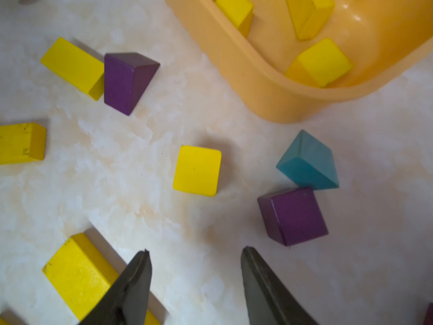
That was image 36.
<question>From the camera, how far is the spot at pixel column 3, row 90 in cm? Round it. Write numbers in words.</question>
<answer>Fifteen centimetres</answer>
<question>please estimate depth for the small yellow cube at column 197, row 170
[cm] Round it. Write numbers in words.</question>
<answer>Thirteen centimetres</answer>
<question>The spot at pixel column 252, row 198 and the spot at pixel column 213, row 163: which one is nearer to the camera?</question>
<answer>The spot at pixel column 213, row 163</answer>
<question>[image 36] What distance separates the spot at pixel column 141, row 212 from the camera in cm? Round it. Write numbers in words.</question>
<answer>Fourteen centimetres</answer>
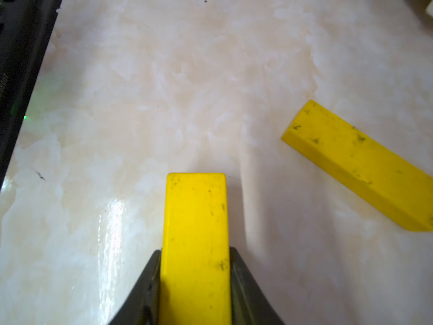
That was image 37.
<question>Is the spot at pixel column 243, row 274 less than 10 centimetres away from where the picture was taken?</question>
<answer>Yep</answer>
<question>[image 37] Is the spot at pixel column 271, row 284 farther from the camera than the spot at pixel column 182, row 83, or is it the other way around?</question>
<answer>The spot at pixel column 182, row 83</answer>
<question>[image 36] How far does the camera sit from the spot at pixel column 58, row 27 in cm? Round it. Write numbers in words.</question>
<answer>Seventeen centimetres</answer>
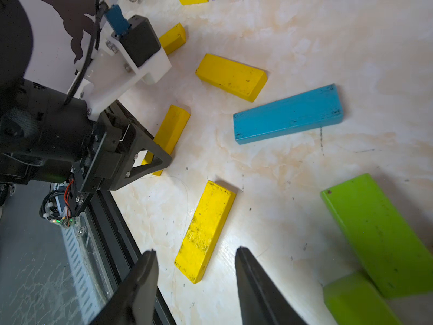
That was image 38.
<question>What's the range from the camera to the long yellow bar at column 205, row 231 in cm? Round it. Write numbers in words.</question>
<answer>Nineteen centimetres</answer>
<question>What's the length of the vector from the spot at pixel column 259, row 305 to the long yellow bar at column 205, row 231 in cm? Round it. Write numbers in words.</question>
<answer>Twelve centimetres</answer>
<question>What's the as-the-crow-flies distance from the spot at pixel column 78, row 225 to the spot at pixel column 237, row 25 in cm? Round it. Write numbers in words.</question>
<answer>Thirty-nine centimetres</answer>
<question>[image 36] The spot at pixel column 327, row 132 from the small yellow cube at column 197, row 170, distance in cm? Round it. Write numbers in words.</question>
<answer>Twelve centimetres</answer>
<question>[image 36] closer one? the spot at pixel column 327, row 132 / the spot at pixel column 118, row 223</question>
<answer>The spot at pixel column 118, row 223</answer>
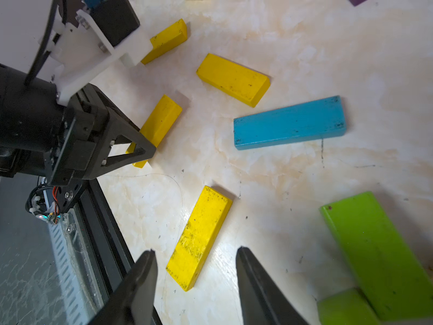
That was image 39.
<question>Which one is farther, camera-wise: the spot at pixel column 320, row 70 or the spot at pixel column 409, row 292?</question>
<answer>The spot at pixel column 320, row 70</answer>
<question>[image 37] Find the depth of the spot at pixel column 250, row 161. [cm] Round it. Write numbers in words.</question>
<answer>Thirteen centimetres</answer>
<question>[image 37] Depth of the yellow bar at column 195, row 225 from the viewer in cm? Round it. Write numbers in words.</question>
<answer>Eight centimetres</answer>
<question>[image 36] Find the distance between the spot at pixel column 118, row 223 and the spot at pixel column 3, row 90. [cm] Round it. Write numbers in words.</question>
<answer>Seventeen centimetres</answer>
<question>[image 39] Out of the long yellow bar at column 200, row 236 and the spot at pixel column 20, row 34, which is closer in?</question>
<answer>The long yellow bar at column 200, row 236</answer>
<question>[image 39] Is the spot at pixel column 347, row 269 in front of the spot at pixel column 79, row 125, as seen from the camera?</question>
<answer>Nope</answer>
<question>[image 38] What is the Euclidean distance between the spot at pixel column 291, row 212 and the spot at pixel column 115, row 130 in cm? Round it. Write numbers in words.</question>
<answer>Seventeen centimetres</answer>
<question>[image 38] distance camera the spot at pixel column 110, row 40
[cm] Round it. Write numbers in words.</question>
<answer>Fourteen centimetres</answer>
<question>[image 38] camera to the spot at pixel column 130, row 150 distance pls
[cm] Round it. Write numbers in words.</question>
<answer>Seventeen centimetres</answer>
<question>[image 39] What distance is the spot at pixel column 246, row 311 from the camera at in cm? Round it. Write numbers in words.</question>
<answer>Nine centimetres</answer>
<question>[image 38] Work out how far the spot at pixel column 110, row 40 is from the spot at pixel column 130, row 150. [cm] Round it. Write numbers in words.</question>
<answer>Nine centimetres</answer>
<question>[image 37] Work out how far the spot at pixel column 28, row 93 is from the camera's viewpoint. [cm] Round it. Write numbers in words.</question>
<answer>Twelve centimetres</answer>
